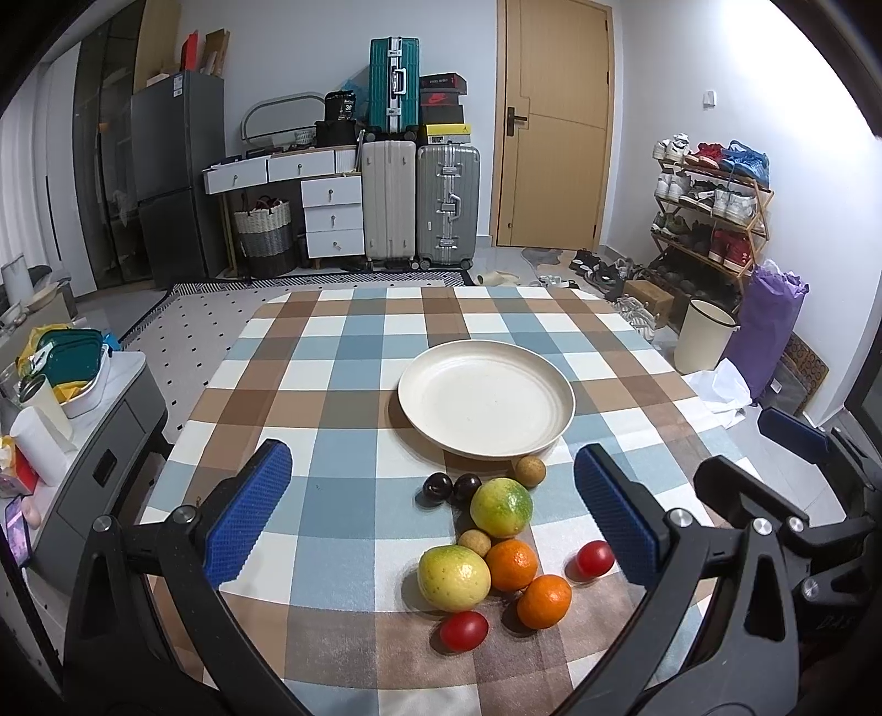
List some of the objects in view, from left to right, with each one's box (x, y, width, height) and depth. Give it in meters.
- woven laundry basket: [234, 202, 63, 76]; 1.759 m
- gray suitcase: [362, 141, 56, 128]; 1.642 m
- green suitcase: [369, 37, 51, 97]; 1.392 m
- white round plate: [398, 340, 177, 119]; 0.386 m
- gray suitcase: [417, 144, 63, 126]; 1.672 m
- yellow-green fruit: [417, 545, 74, 67]; 0.176 m
- dark purple grape: [422, 472, 32, 30]; 0.264 m
- red cherry tomato: [439, 611, 50, 41]; 0.157 m
- dark purple grape: [453, 473, 29, 33]; 0.264 m
- yellow-green fruit: [458, 529, 33, 28]; 0.220 m
- yellow-green fruit: [470, 478, 63, 60]; 0.224 m
- small orange fruit: [485, 539, 54, 53]; 0.190 m
- yellow-green fruit: [515, 455, 31, 32]; 0.276 m
- small orange fruit: [517, 574, 55, 56]; 0.165 m
- red cherry tomato: [576, 540, 39, 39]; 0.196 m
- white trash bin: [674, 299, 65, 76]; 0.994 m

